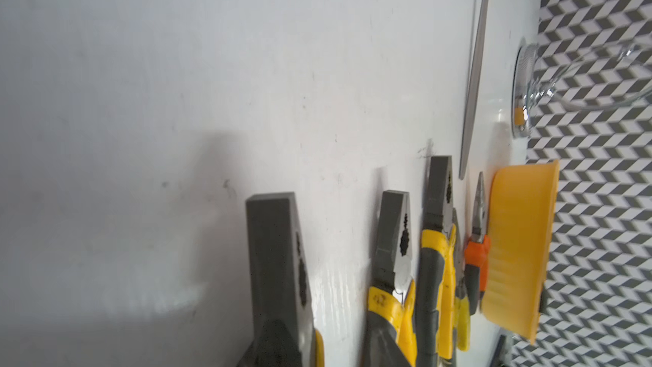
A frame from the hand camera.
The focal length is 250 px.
Compared with the jaws, is the orange-handled pliers at x=478, y=259 on the left or the right? Confirmed: right.
By how much should the gripper move forward to bring its tips level with the orange-handled pliers at x=478, y=259? Around 16.0 cm forward.
